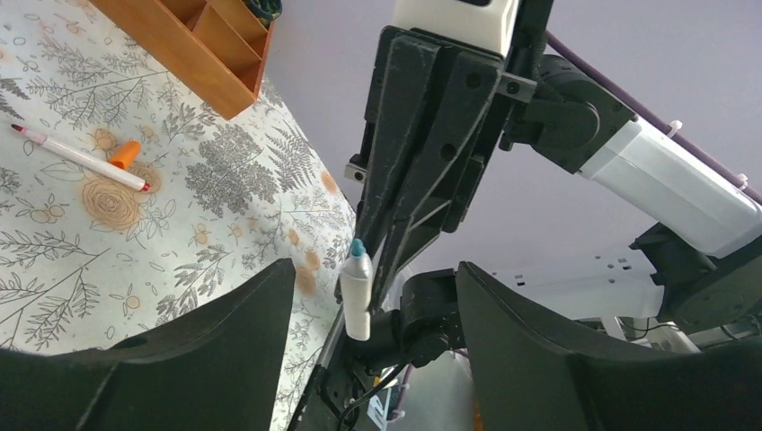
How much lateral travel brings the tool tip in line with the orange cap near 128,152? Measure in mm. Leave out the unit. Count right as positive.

-200

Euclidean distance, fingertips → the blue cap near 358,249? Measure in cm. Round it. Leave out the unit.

2

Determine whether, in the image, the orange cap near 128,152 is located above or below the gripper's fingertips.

Above

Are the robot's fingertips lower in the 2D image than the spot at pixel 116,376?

No

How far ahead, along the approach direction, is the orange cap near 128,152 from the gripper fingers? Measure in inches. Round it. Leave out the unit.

6

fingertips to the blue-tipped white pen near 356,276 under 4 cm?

Yes

